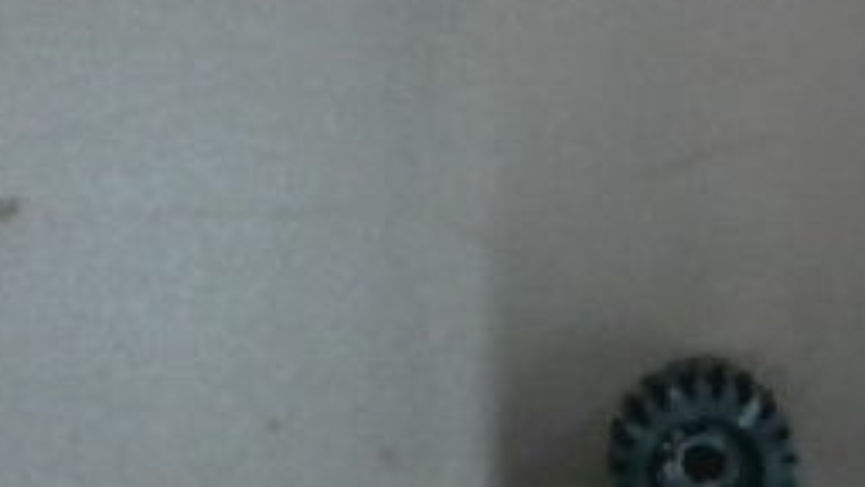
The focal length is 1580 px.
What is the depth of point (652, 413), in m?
0.184
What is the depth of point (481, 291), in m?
0.188
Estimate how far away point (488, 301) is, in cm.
18.8
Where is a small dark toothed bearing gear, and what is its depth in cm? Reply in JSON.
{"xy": [699, 458], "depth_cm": 18.4}
